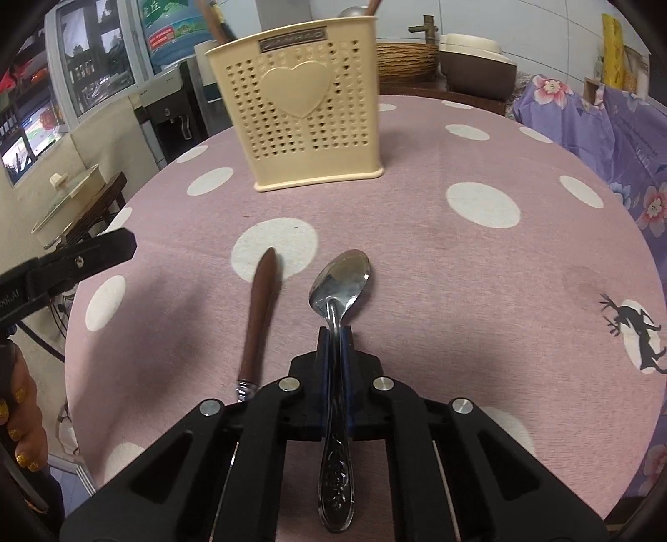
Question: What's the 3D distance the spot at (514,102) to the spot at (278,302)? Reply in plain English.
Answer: 80.0 centimetres

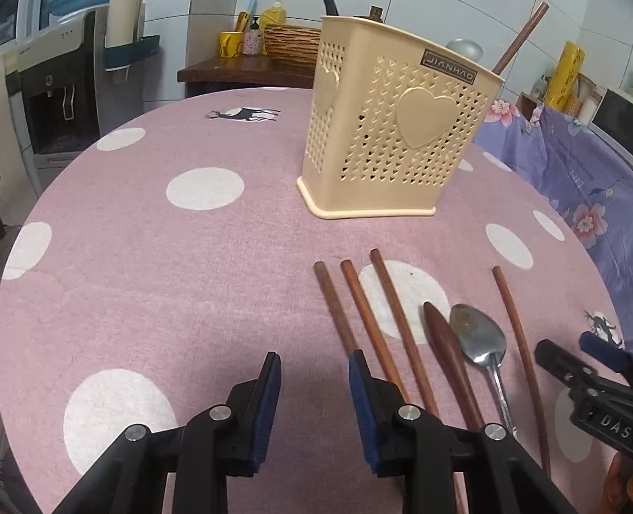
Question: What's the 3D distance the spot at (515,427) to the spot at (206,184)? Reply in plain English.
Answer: 31.1 centimetres

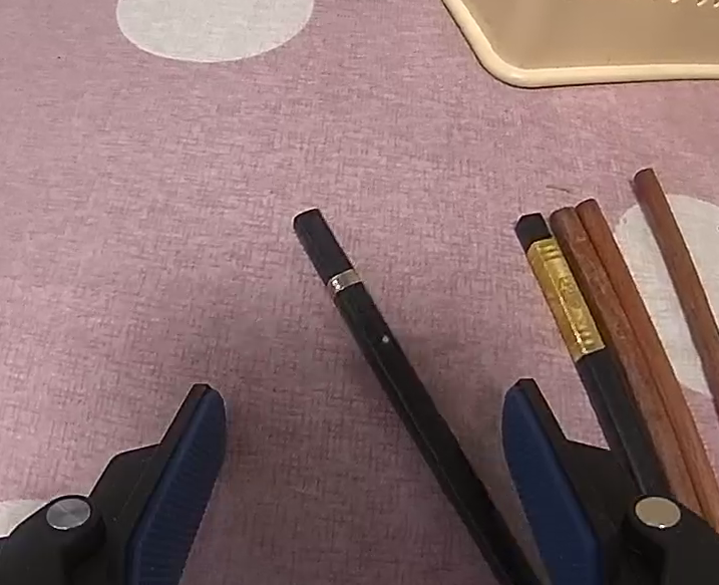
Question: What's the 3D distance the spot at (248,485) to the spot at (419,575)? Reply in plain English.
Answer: 4.0 centimetres

